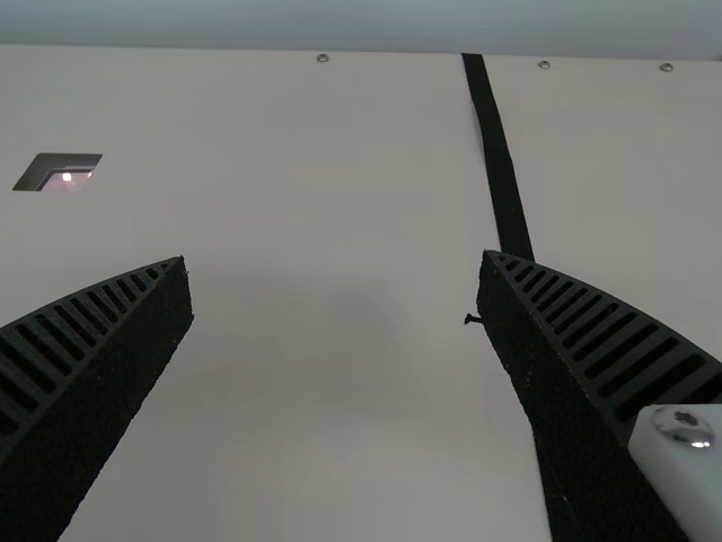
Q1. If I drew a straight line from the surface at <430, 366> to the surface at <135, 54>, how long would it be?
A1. 50.5 cm.

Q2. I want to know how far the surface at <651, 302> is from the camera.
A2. 31.8 cm.

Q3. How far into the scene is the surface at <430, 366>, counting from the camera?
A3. 28.9 cm.

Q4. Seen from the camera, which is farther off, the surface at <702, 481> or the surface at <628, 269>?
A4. The surface at <628, 269>.

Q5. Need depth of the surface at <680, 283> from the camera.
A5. 32.8 cm.

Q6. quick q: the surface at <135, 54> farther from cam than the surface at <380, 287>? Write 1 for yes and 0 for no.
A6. 1

